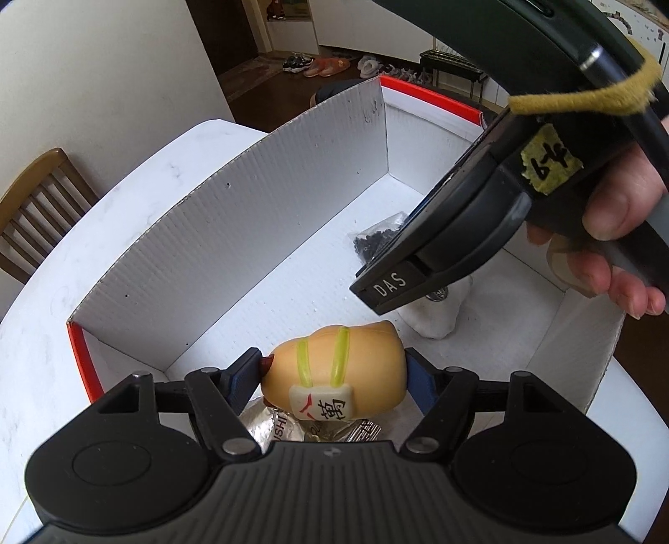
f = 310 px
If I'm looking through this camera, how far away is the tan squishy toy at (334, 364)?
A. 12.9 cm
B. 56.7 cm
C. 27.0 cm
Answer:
A. 12.9 cm
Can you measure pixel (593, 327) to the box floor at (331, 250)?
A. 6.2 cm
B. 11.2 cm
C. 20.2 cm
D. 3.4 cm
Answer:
C. 20.2 cm
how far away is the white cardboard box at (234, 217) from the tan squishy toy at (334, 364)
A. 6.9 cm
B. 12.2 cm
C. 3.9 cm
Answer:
B. 12.2 cm
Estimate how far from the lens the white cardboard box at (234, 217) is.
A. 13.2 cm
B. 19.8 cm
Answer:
B. 19.8 cm
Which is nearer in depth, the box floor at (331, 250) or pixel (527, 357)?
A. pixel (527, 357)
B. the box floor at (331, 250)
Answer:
A. pixel (527, 357)
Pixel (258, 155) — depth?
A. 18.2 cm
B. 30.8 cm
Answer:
A. 18.2 cm
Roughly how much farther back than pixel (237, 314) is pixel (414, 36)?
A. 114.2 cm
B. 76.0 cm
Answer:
A. 114.2 cm
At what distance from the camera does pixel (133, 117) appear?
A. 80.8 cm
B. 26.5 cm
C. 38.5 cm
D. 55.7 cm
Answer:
A. 80.8 cm
